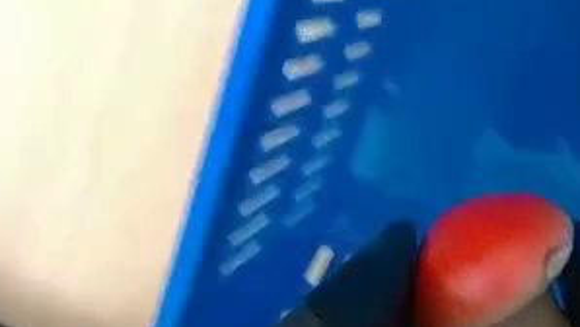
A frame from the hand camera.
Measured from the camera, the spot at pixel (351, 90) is 14.0 centimeters away.
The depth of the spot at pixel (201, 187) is 10.5 centimeters.
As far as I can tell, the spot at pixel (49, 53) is 17.3 centimeters from the camera.
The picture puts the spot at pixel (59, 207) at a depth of 18.9 centimeters.
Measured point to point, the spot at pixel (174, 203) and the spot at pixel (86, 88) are 3.6 centimeters apart.
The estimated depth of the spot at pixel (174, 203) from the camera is 17.7 centimeters.
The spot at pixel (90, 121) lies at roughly 17.6 centimeters from the camera.
